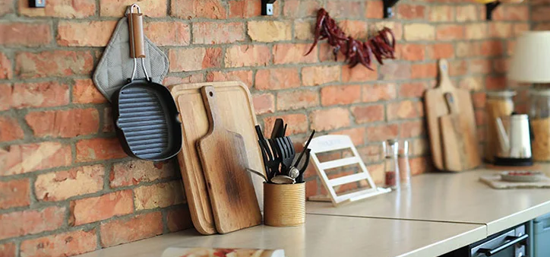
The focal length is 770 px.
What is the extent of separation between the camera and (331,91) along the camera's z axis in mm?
2852

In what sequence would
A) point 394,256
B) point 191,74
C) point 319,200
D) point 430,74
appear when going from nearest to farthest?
point 394,256
point 191,74
point 319,200
point 430,74

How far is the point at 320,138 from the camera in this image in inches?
107

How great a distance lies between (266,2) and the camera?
2.52m

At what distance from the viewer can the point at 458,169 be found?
3.32 meters

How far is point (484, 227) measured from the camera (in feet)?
7.39

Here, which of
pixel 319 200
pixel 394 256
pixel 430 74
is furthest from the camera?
pixel 430 74

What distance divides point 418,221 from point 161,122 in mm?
824

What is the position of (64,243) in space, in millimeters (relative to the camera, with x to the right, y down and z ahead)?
(-538, 295, 1986)

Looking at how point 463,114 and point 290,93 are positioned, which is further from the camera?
point 463,114

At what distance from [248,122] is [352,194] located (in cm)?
51

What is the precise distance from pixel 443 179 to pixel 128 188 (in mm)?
1491

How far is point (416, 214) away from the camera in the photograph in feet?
8.00

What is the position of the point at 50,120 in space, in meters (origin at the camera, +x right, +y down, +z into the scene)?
(-0.56, -0.02, 1.94)

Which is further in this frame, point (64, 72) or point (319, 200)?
point (319, 200)

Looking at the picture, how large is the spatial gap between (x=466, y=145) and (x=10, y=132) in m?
2.14

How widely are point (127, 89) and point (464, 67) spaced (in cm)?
194

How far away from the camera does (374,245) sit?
2.03 metres

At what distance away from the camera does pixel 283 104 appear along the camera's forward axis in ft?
8.66

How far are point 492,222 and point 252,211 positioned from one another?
2.35 ft

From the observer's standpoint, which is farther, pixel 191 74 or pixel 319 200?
pixel 319 200

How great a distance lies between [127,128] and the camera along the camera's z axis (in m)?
2.07

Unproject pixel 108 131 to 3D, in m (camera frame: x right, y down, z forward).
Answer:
(-0.45, 0.01, 2.08)
